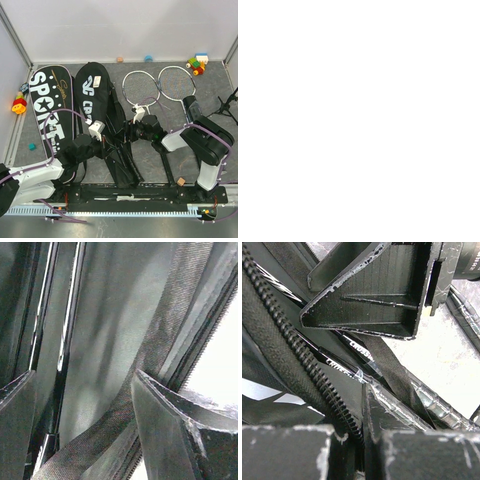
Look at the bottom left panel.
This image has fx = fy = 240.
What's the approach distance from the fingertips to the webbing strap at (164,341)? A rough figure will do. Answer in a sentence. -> In the gripper's forward direction, the gap from the tips to the webbing strap at (164,341) measures 1 centimeter.
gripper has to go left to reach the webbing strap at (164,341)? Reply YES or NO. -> NO
